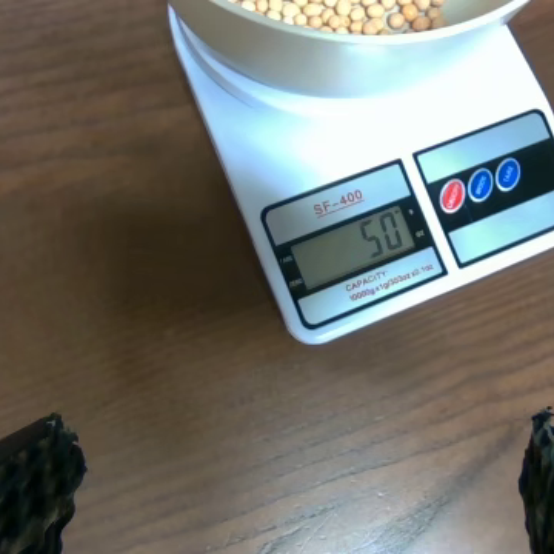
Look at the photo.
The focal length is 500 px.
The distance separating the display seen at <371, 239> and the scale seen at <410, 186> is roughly 3.0 cm.
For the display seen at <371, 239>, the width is 2.0 cm.
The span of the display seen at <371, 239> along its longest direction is 5.1 cm.
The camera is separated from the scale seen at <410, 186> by 22.1 cm.
